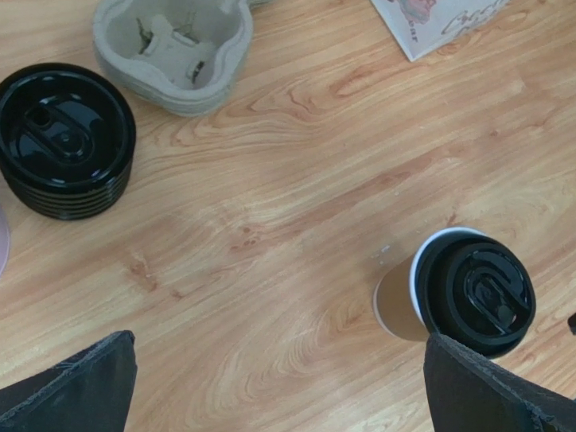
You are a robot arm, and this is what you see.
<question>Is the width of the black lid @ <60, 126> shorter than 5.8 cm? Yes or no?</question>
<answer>No</answer>
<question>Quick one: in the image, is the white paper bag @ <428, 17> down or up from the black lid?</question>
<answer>Up</answer>
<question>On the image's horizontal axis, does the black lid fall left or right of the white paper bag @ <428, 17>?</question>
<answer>Left</answer>
